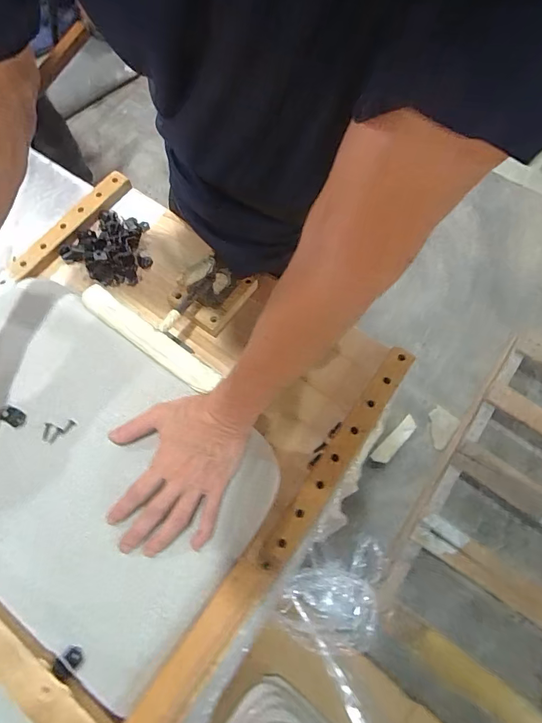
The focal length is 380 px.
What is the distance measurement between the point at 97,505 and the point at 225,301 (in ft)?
0.944

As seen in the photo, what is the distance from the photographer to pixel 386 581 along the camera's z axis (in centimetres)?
102.5

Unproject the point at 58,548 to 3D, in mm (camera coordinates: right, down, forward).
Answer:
(-215, 188, 379)

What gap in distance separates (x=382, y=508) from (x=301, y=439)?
2.690 feet

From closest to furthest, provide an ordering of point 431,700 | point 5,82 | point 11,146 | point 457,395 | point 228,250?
point 5,82 < point 11,146 < point 228,250 < point 431,700 < point 457,395

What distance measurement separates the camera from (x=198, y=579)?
1.259ft

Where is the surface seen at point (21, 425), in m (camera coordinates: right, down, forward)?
(-0.277, 0.071, 0.413)

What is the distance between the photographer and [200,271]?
462 mm

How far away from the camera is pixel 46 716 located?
1.071 feet

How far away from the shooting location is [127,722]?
345 millimetres

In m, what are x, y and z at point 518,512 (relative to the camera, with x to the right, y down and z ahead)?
(0.689, 0.421, 1.111)

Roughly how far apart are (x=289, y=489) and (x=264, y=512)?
55mm

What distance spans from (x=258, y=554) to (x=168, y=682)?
0.462 ft

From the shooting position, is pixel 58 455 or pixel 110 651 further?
pixel 58 455

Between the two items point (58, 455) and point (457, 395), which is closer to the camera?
point (58, 455)

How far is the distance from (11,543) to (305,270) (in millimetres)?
395

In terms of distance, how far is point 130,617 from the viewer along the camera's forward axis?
0.370 metres

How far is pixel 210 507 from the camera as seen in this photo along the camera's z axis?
38.7 centimetres

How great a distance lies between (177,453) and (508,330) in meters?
1.312

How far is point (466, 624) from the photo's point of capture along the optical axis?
3.422ft

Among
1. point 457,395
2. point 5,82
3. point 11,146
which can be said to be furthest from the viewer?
point 457,395

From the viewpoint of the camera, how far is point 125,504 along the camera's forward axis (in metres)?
0.386

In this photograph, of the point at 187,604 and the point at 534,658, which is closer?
the point at 187,604
